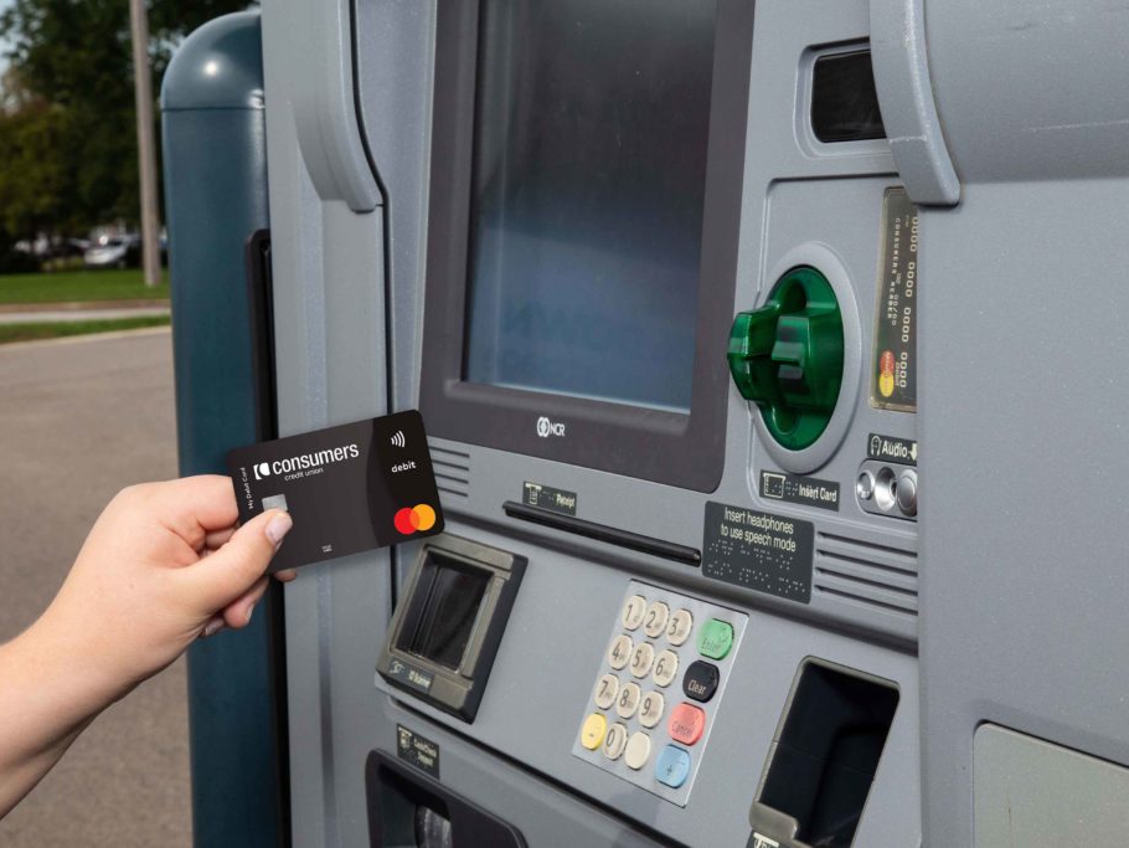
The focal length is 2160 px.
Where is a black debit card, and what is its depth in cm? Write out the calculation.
Pixel: (343, 488)
Endpoints: (236, 496), (434, 481)
Span in the image = √((434 − 236)² + (496 − 481)²) = 199 px
Real span ≈ 9.3 cm
Distance = focal length × real span / span in the image = 2160 × 9.3 / 199 = 100.9 cm
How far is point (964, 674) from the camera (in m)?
0.782
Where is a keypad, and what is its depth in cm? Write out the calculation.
Pixel: (659, 689)
Endpoints: (632, 781), (685, 595)
Span in the image = √((685 − 632)² + (781 − 595)²) = 193 px
Real span ≈ 8.5 cm
Distance = focal length × real span / span in the image = 2160 × 8.5 / 193 = 95.1 cm
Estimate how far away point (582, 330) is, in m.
1.026
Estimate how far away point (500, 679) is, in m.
1.042
